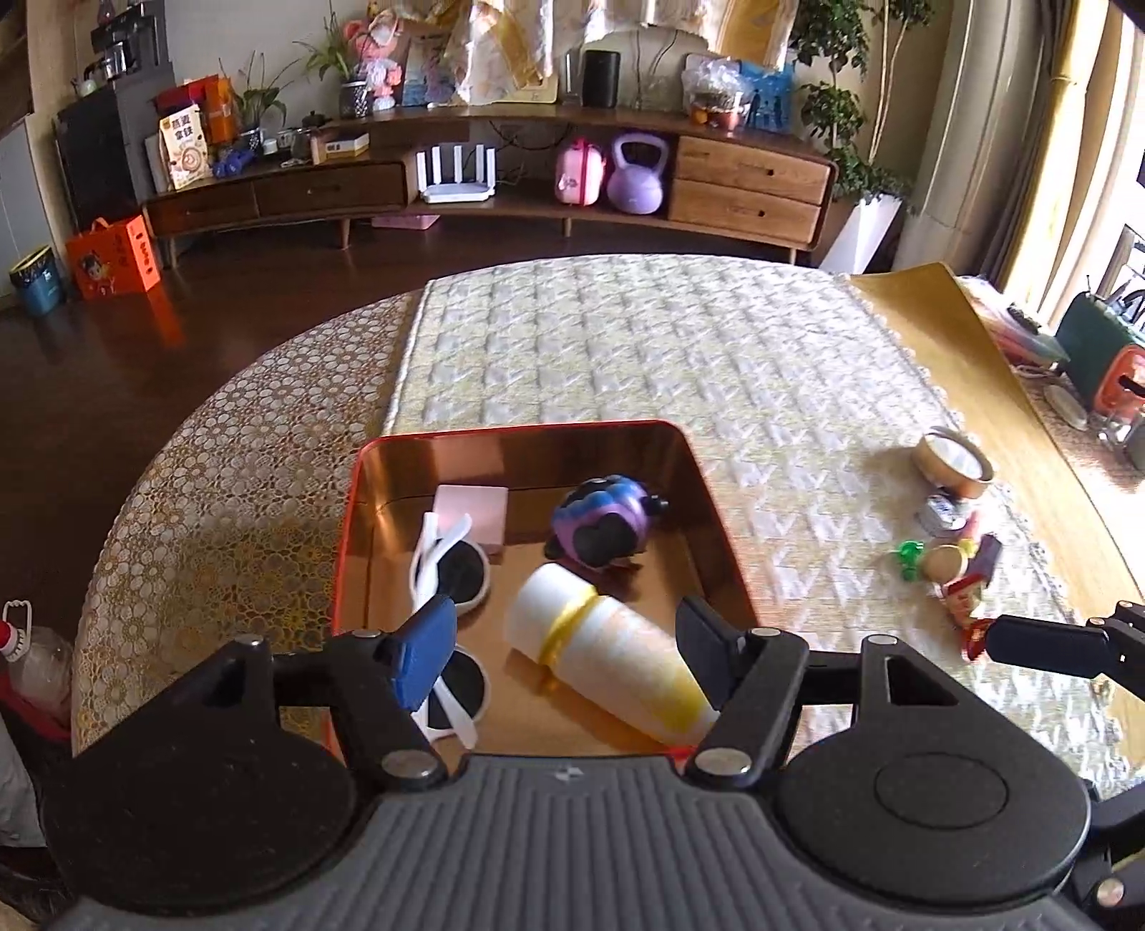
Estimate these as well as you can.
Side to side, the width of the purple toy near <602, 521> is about 4.7 cm.
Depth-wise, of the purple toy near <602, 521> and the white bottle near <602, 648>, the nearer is the white bottle.
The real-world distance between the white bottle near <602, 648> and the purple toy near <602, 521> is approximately 6.6 cm.
